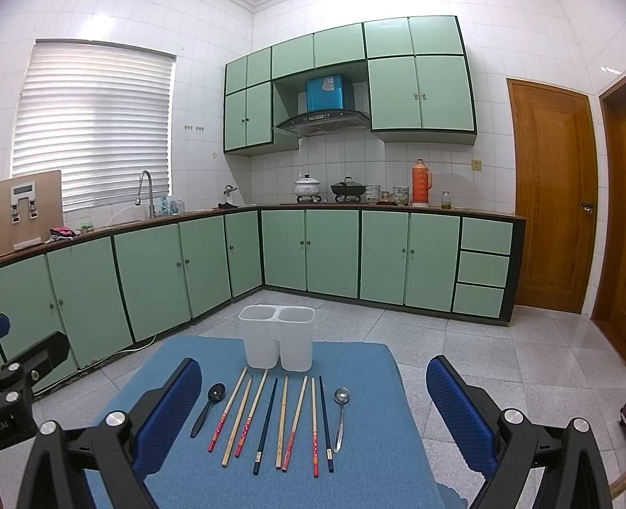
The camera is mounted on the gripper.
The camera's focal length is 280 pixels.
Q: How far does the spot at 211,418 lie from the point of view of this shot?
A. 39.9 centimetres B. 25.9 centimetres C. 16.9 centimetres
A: A
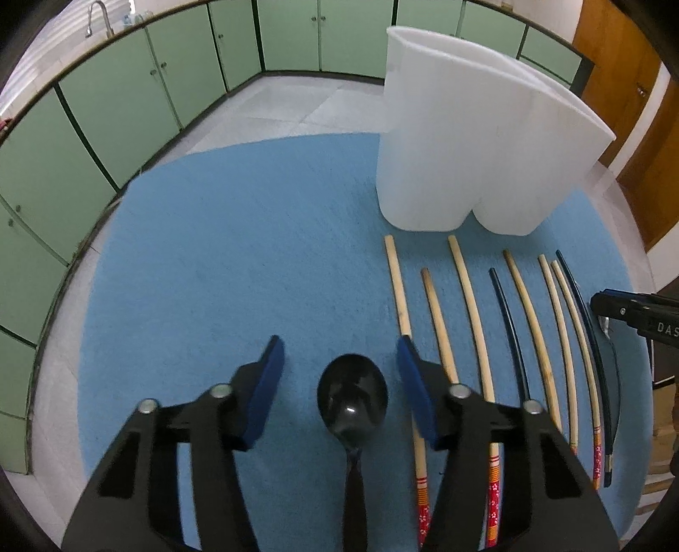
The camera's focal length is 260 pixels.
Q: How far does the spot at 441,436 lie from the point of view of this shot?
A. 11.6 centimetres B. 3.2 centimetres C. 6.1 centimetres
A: C
